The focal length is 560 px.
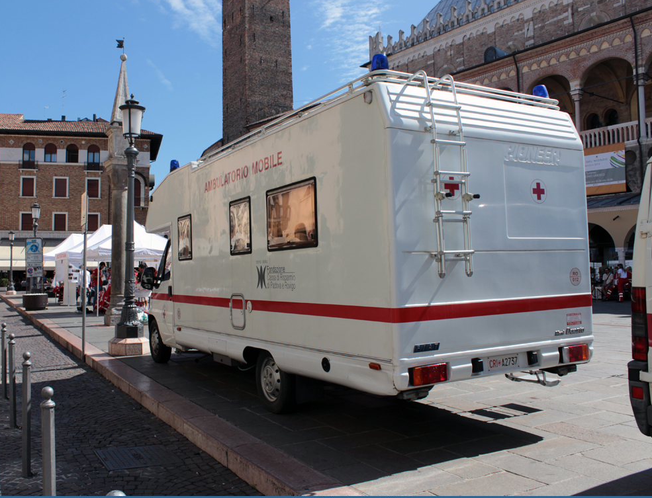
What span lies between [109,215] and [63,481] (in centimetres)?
5173

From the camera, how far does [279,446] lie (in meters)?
4.91

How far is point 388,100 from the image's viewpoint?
14.8 ft

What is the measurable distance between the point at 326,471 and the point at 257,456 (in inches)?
23.0

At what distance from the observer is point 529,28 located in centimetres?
3349

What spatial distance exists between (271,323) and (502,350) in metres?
2.35

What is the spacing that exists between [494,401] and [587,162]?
2225 centimetres

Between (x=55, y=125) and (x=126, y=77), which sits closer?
(x=126, y=77)

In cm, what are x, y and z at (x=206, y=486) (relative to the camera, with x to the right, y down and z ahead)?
(-93, 184, 435)

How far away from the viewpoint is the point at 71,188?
52290 millimetres

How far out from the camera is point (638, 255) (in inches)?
148

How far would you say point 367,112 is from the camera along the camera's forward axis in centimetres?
461

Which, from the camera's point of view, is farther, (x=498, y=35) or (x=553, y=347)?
(x=498, y=35)

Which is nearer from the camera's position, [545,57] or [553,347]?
[553,347]

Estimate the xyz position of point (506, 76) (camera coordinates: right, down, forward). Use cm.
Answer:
(945, -908, 2952)

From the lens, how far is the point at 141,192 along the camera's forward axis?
2037 inches

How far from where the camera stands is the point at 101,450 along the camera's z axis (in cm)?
525

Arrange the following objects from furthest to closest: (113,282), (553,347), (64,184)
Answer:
(64,184) > (113,282) > (553,347)

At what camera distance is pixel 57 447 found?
17.5ft

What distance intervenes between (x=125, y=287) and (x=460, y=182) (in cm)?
785

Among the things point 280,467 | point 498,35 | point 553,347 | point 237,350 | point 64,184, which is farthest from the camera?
point 64,184

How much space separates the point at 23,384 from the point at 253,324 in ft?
7.71

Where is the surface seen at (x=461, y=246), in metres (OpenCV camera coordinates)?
(1.14, -0.02, 4.72)
